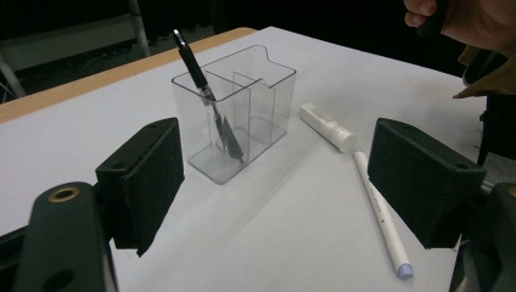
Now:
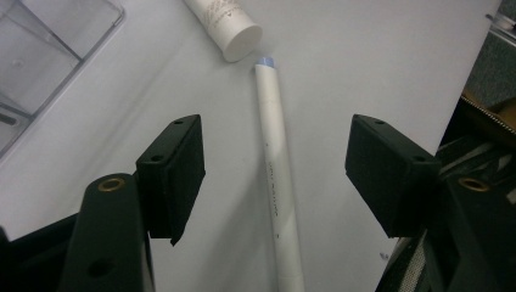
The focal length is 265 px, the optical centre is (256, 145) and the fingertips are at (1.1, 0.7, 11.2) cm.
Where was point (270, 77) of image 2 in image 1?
[364, 155]
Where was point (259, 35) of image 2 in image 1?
[356, 139]
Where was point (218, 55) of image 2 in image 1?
[333, 150]
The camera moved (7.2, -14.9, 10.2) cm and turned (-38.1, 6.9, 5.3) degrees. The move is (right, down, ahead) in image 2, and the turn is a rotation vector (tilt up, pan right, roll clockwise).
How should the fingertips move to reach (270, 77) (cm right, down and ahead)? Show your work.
In image 1: (364, 155)
Lens distortion: small
With the camera's turn undone = (364, 155) rotated by (38.1, -6.9, -5.3) degrees = (340, -55)
Parallax in y = -55 - 77 = -132 px
Pixels from centre = -55 - 145 = -200 px
Depth = (focal length * move down - pixels from centre * move ahead) / parallax = (265 * (-14.9) - (-200) * 10.2) / (-132) = (-3948.5 - (-2040)) / (-132) = -1908.5 / (-132) = 14.5 cm
Right of the camera = (x - centre x) * depth / focal length = (270 - 256) * 14.5 / 265 = 0.8 cm
Down from the camera = (y - centre y) * depth / focal length = (77 - 145) * 14.5 / 265 = -3.7 cm
Offset = (right, down, depth) - fingertips = (0.8, -3.7, 14.5) - (1.1, 0.7, 11.2) = (-0.3, -4.4, 3.3) cm
Would the fingertips close on that exact spot? no
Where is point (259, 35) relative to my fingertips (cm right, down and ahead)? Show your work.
In image 1: (356, 139)
Lens distortion: small
With the camera's turn undone = (356, 139) rotated by (38.1, -6.9, -5.3) degrees = (333, -79)
Parallax in y = -79 - 35 = -114 px
Pixels from centre = -79 - 145 = -224 px
Depth = (focal length * move down - pixels from centre * move ahead) / parallax = (265 * (-14.9) - (-224) * 10.2) / (-114) = (-3948.5 - (-2284.8)) / (-114) = -1663.7 / (-114) = 14.6 cm
Right of the camera = (x - centre x) * depth / focal length = (259 - 256) * 14.6 / 265 = 0.2 cm
Down from the camera = (y - centre y) * depth / focal length = (35 - 145) * 14.6 / 265 = -6.1 cm
Offset = (right, down, depth) - fingertips = (0.2, -6.1, 14.6) - (1.1, 0.7, 11.2) = (-0.9, -6.8, 3.4) cm
Would the fingertips close on that exact spot? no
